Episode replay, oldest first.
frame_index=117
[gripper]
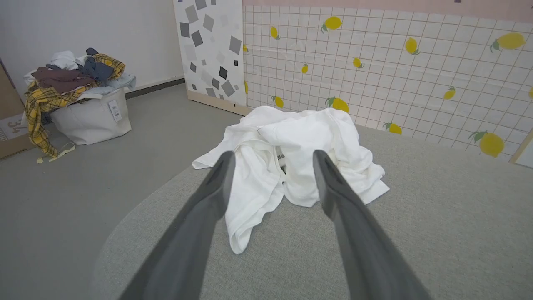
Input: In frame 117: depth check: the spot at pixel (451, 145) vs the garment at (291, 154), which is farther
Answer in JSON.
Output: {"value": "spot at pixel (451, 145)"}
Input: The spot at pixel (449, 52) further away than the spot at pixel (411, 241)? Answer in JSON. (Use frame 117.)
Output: {"value": true}
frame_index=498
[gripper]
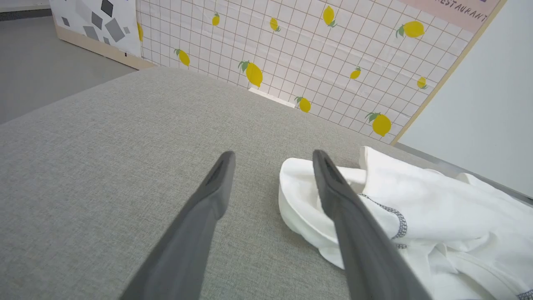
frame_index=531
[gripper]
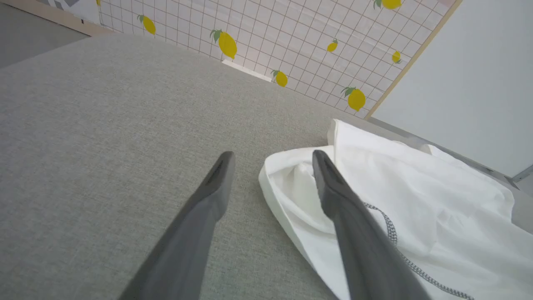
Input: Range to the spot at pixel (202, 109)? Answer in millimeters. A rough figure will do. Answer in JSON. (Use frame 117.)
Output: {"value_mm": 1481}
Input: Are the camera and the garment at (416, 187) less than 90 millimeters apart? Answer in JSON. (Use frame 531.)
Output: {"value": false}
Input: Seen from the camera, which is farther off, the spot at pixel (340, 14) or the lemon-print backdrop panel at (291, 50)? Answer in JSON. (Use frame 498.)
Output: {"value": "lemon-print backdrop panel at (291, 50)"}
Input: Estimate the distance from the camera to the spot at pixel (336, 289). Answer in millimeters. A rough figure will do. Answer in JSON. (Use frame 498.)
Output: {"value_mm": 154}
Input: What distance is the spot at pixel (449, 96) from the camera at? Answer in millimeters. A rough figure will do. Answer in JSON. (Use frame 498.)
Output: {"value_mm": 898}
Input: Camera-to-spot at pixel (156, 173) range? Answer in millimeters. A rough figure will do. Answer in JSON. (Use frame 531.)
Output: {"value_mm": 173}
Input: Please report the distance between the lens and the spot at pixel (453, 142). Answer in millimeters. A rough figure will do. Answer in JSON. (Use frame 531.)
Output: {"value_mm": 1126}
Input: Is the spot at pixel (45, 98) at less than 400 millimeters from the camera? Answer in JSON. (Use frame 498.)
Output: {"value": false}
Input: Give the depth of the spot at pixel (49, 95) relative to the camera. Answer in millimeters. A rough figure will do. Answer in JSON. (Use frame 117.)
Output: {"value_mm": 876}
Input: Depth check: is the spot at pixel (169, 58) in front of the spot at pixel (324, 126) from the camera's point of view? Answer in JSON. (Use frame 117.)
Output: {"value": false}
